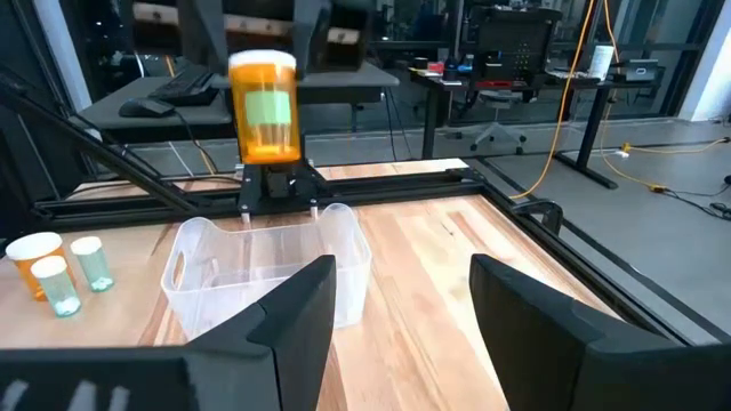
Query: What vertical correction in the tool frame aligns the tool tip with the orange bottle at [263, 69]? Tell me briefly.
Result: It's 5.5 cm up.
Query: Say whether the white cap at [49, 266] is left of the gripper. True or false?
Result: True.
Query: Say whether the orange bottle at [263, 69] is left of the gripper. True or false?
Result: True.
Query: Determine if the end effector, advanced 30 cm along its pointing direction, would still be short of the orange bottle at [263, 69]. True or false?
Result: False.
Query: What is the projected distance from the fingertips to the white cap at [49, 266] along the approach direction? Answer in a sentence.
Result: The forward distance from the fingertips along the gripper's pointing direction to the white cap at [49, 266] is 22.6 cm.
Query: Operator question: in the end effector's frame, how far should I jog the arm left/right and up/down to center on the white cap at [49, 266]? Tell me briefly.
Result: The gripper should go 33.8 cm left and 13.1 cm down.
